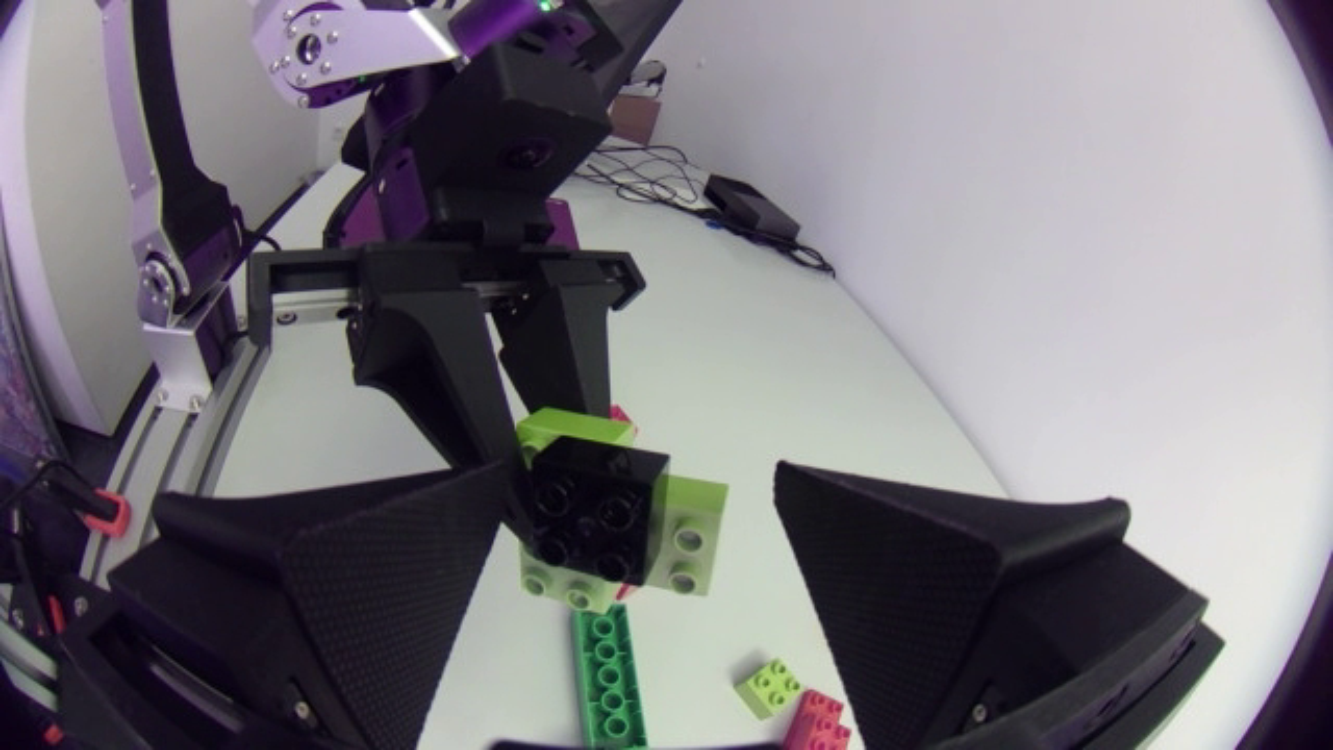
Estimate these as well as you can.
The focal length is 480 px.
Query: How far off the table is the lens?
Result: roughly 29.4 centimeters
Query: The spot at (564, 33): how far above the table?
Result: roughly 29.3 centimeters
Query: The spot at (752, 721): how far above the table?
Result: roughly 0.0 centimeters
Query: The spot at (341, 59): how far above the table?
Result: roughly 27.1 centimeters
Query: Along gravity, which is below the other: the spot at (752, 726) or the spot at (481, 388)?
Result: the spot at (752, 726)
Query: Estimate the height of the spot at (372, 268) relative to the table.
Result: roughly 22.4 centimeters
